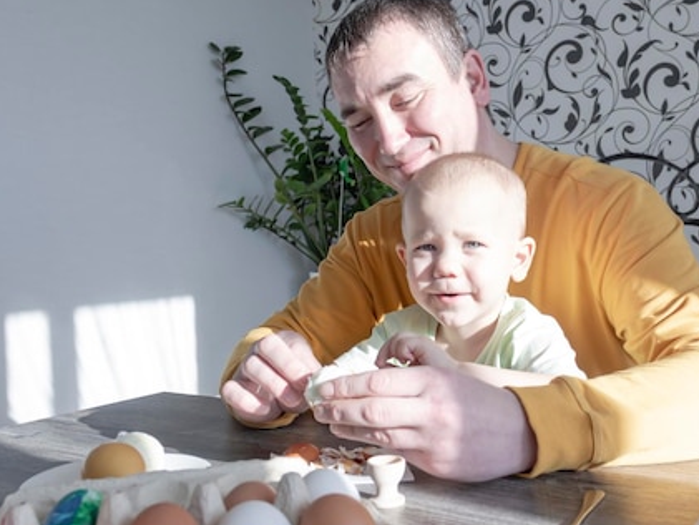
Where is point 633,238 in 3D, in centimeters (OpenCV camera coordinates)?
(42, -4, 123)

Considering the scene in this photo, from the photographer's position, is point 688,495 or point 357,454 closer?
point 688,495

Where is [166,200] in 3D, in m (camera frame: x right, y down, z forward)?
(-0.67, -0.23, 3.18)

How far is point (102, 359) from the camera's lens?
2941 millimetres

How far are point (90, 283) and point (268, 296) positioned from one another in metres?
0.89

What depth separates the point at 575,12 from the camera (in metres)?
3.16

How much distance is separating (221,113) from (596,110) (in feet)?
4.80

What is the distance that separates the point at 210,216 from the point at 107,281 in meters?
0.54

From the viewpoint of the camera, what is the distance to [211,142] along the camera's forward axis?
336 cm

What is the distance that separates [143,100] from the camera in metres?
3.09

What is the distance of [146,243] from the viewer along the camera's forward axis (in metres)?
3.09

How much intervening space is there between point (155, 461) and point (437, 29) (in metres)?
0.83

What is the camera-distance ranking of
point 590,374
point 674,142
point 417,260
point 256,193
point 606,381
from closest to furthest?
point 606,381 → point 417,260 → point 590,374 → point 674,142 → point 256,193

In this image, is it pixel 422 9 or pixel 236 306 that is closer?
pixel 422 9

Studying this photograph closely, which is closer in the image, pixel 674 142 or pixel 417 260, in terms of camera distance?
pixel 417 260

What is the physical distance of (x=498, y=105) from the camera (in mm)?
3386

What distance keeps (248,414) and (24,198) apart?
1886 millimetres

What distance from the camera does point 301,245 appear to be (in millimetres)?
3687

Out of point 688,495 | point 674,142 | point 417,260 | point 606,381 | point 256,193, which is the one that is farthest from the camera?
point 256,193

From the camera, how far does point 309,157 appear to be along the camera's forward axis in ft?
11.7

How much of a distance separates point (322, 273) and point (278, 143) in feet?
7.10

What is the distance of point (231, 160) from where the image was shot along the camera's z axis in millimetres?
3452

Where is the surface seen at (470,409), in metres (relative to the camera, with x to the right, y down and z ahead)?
(0.12, 0.14, 0.81)
